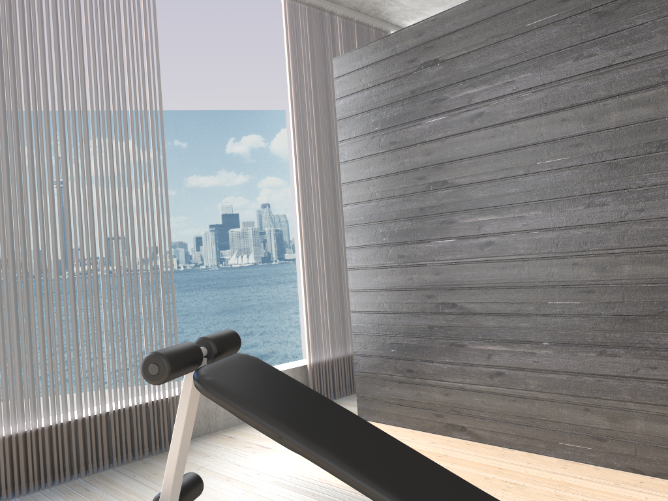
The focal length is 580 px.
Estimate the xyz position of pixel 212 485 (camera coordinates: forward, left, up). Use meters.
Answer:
(2.52, 0.53, -1.02)

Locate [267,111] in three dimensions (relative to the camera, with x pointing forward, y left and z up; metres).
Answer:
(32.92, 3.77, 7.89)

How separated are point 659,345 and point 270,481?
5.54 feet

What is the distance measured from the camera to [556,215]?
2516 millimetres

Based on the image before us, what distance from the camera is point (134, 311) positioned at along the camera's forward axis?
3072cm

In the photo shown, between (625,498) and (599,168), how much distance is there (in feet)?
4.16

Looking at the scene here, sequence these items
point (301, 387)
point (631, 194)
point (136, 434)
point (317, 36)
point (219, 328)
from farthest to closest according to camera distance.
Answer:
1. point (219, 328)
2. point (317, 36)
3. point (136, 434)
4. point (631, 194)
5. point (301, 387)

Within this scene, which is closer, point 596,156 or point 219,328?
point 596,156

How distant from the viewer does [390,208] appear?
3176 mm

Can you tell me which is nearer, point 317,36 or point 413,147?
point 413,147

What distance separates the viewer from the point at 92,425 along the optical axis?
2.78 meters

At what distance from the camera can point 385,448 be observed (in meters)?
1.53

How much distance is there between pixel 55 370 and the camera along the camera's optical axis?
8.80ft

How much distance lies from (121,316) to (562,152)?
7.31 feet

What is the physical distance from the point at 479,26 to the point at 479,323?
142 centimetres

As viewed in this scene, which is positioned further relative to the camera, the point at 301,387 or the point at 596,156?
the point at 596,156

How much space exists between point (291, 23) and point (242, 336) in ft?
96.2

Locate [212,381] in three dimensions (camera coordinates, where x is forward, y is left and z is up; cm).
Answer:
(143, 30, -32)

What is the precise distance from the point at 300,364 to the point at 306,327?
11.4 inches

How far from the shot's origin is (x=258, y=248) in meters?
32.5

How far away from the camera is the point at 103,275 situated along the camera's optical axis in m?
2.86

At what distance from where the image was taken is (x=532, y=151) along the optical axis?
2.58m

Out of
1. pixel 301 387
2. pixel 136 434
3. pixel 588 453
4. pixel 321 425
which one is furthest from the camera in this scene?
pixel 136 434
